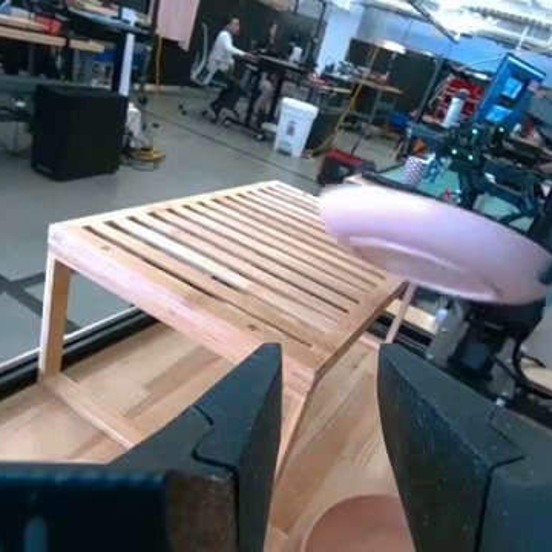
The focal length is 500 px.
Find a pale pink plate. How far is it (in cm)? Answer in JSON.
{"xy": [436, 244], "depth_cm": 31.3}
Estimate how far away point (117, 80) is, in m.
4.211
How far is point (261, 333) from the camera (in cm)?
35.1
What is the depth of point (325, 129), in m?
5.125
